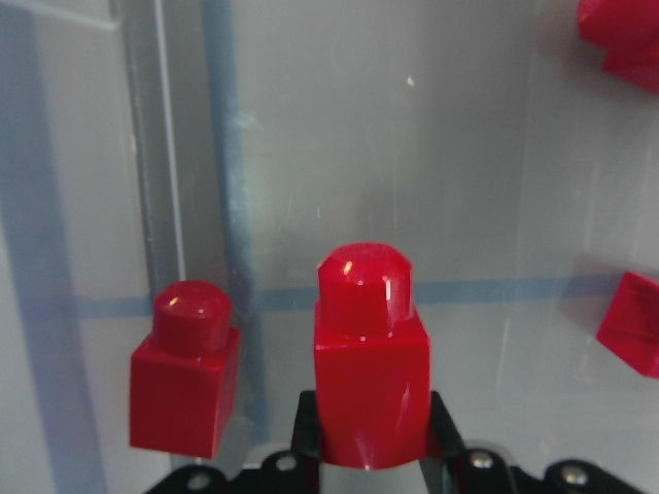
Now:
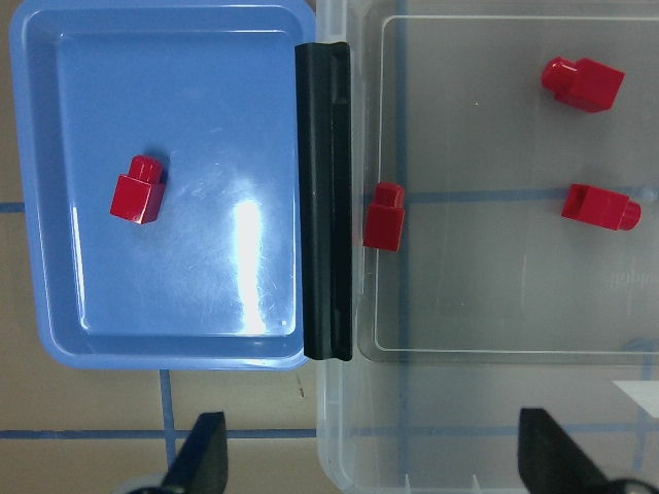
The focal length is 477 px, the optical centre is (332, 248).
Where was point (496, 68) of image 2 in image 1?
out of view
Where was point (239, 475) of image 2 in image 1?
out of view
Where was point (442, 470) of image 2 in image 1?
out of view
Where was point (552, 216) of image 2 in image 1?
[575, 334]
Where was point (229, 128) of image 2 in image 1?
out of view
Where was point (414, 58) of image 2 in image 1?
out of view
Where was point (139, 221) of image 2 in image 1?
out of view
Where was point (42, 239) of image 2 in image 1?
out of view
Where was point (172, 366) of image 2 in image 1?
out of view
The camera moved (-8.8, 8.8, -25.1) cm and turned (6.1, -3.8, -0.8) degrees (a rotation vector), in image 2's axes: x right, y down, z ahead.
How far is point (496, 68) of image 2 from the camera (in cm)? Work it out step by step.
Match in image 1: out of view, so can't triangulate
Estimated depth ≈ 41.8 cm
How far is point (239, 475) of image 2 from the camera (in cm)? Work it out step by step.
Match in image 1: out of view, so can't triangulate
Estimated depth ≈ 49.3 cm
